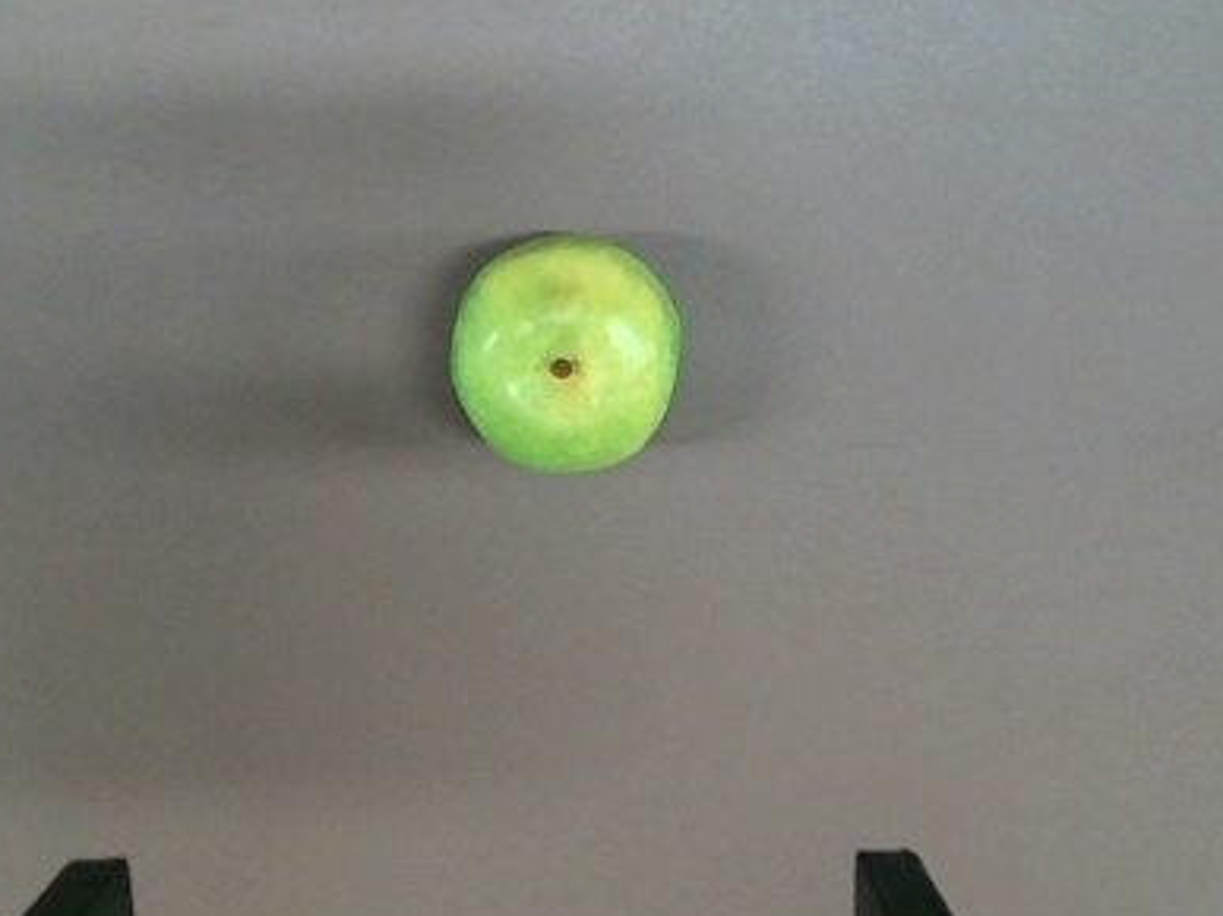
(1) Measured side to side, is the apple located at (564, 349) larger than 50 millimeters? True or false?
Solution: True
